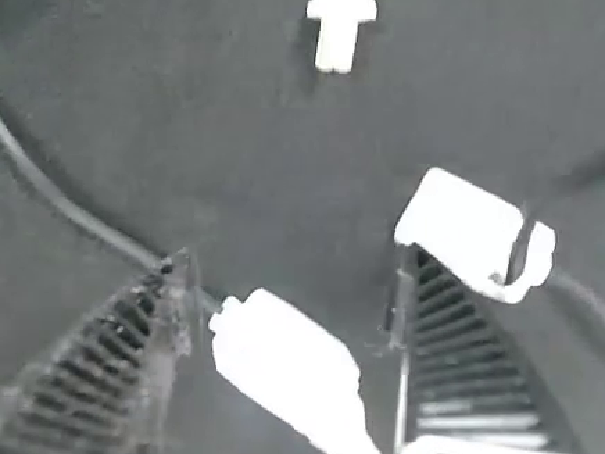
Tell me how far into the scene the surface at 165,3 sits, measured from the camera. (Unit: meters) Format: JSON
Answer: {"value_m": 0.190}
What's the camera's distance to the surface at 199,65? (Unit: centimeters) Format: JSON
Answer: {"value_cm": 19.9}
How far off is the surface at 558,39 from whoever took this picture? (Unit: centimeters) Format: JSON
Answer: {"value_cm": 21.3}
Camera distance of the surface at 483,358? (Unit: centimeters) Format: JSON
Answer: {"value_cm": 10.0}
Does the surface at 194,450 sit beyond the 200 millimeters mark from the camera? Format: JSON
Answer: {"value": true}
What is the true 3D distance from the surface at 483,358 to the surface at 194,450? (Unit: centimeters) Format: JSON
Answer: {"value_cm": 18.7}
